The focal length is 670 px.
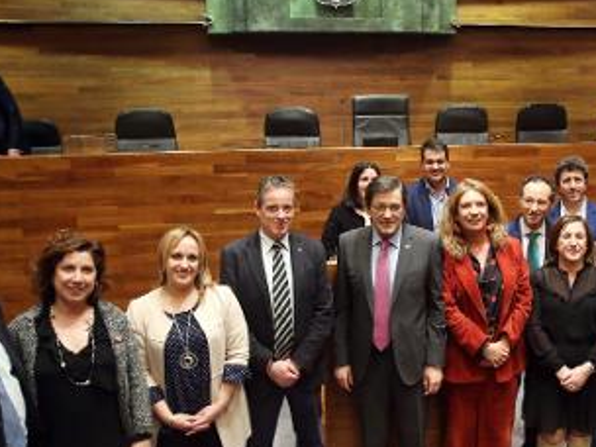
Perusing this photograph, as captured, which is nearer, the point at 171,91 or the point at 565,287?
the point at 565,287

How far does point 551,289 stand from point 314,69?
4160 mm

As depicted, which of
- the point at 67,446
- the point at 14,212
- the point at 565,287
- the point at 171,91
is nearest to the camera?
the point at 67,446

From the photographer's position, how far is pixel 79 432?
6.39 ft

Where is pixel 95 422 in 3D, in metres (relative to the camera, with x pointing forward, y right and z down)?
(1.96, -0.56, 0.56)

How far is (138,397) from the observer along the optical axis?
2011 mm

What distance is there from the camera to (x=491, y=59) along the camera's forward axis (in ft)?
20.3

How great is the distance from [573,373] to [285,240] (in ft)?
3.78

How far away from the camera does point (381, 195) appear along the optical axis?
231 centimetres

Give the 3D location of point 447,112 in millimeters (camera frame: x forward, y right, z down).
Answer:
(4871, 1115, -818)

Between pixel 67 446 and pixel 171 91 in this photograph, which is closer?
pixel 67 446

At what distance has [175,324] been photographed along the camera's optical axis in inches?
84.3

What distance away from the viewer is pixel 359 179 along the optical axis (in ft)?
10.5

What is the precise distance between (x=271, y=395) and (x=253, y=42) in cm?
425

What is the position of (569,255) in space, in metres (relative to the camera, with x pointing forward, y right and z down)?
(2.27, 0.97, 0.11)

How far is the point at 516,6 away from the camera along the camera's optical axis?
6115mm

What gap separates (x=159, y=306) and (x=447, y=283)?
0.97m

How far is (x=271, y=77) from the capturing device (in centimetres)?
610

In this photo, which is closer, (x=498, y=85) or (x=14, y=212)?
(x=14, y=212)

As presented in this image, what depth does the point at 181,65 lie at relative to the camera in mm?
6060

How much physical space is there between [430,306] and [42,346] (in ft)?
4.04

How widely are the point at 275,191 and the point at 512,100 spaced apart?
455 cm

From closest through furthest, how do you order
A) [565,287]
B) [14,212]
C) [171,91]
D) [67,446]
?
[67,446] → [565,287] → [14,212] → [171,91]
